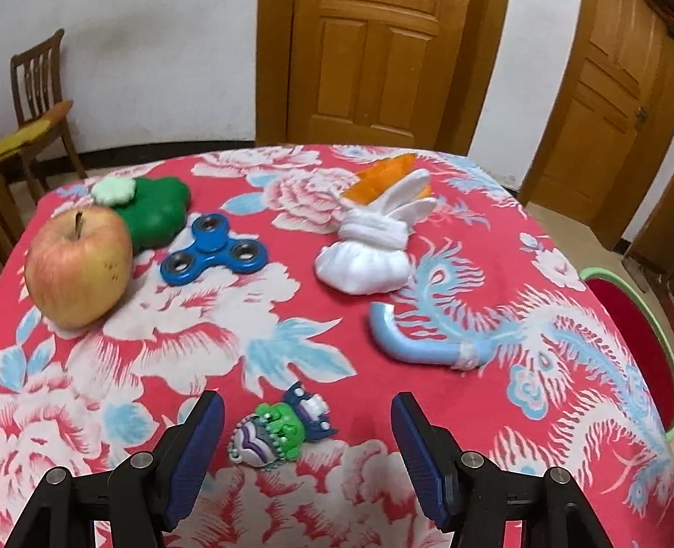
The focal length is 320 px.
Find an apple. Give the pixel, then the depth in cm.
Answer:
[79,265], 12.3 cm

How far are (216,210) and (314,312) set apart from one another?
0.431ft

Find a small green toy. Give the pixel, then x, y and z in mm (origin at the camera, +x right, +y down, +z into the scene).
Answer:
(283, 429), at (-22, 64, 119)

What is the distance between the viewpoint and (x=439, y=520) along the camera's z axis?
0.059 meters

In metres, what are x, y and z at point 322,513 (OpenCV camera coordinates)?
(-0.004, 0.102, 0.108)

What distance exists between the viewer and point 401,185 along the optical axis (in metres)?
0.177

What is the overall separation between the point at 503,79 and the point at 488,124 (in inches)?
9.61

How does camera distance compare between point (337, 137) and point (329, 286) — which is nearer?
point (329, 286)

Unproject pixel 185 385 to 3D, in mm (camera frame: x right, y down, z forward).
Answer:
(-78, 56, 142)

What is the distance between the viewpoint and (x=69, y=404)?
11.6 centimetres

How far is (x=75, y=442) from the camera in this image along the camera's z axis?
0.343ft

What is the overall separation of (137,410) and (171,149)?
1.629 m

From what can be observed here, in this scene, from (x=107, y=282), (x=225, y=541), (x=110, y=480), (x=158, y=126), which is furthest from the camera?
(x=158, y=126)

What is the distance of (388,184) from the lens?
0.637 feet

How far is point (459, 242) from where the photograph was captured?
0.256 m

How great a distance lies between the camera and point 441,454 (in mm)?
75

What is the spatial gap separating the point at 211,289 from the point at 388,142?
1599 mm

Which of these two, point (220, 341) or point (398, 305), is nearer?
point (220, 341)

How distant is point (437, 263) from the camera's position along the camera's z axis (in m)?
0.230
